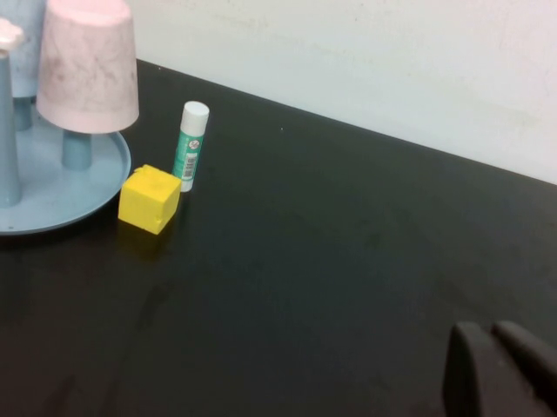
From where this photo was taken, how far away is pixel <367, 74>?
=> 53.2 cm.
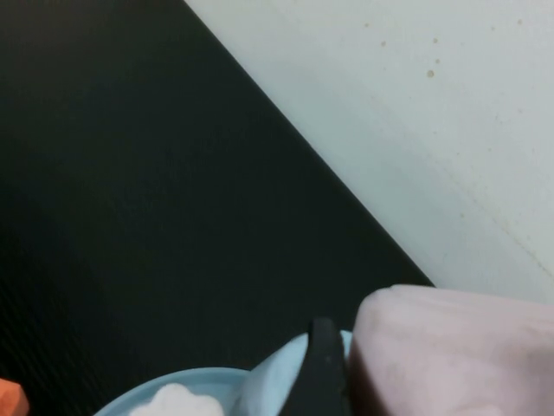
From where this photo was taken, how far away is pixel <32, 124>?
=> 34.1 cm.
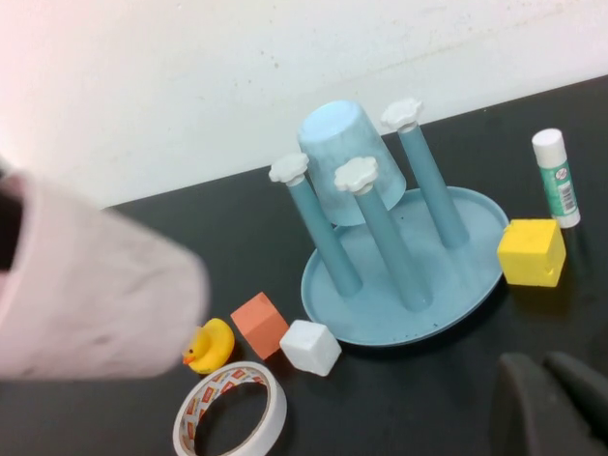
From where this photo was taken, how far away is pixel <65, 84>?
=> 69.2 cm.
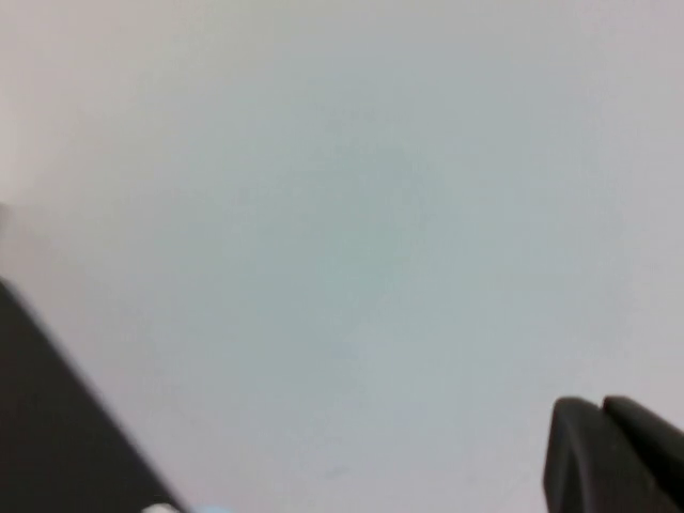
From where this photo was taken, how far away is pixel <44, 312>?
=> 77.6 cm.
